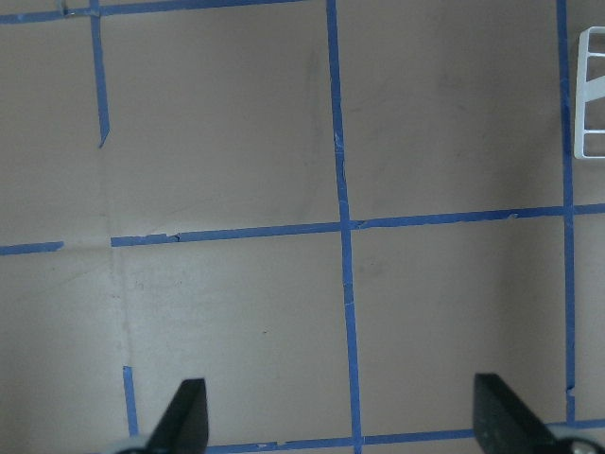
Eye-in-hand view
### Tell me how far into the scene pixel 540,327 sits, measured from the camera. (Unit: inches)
It's roughly 18.8 inches from the lens.

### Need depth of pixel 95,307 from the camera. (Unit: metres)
Looks like 0.476 metres.

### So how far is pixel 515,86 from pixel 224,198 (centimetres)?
It's about 32.6 centimetres.

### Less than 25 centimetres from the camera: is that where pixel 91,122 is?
no

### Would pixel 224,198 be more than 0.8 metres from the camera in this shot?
no

